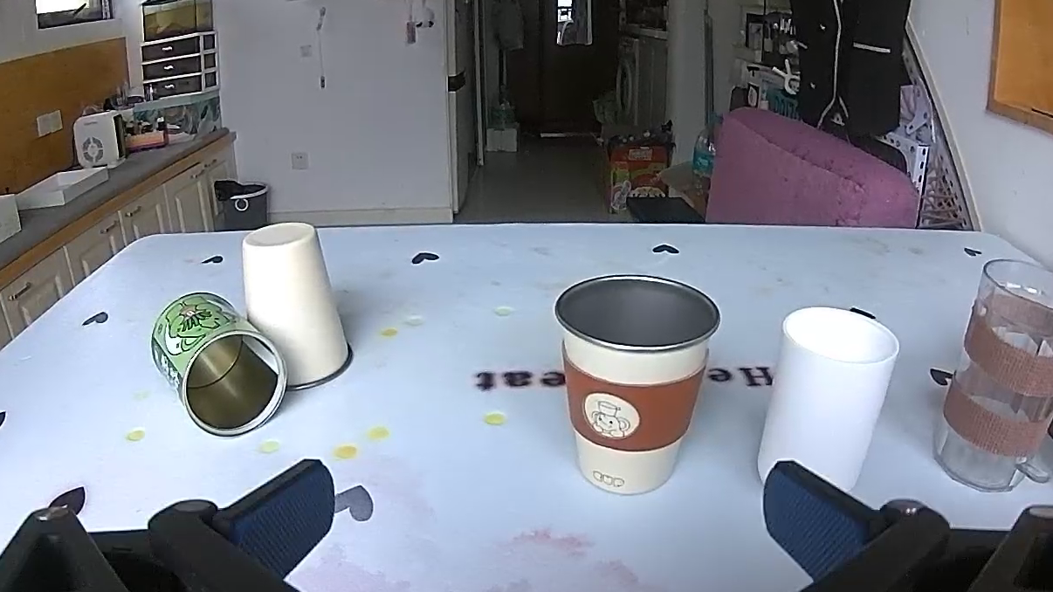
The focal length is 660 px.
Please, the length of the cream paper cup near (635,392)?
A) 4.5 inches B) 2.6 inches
A
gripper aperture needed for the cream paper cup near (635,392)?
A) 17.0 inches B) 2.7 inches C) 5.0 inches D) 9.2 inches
B
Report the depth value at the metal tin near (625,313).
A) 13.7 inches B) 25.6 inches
A
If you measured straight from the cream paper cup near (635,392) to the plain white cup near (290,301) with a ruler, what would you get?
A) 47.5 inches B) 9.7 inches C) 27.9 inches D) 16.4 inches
B
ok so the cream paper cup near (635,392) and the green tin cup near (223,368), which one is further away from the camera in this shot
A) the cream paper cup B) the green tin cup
B
